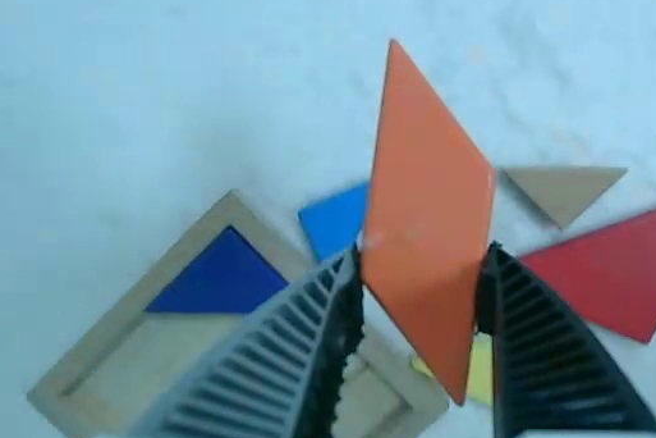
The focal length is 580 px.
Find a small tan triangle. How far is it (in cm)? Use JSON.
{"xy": [559, 188], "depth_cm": 21.9}
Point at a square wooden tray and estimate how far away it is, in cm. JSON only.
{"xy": [73, 379], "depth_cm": 22.8}
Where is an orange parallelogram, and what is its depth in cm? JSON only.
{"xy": [425, 182], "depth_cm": 11.8}
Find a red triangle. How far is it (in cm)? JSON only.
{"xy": [629, 264], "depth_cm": 22.2}
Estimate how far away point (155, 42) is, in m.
0.227
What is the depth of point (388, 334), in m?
0.234
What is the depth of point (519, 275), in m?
0.112
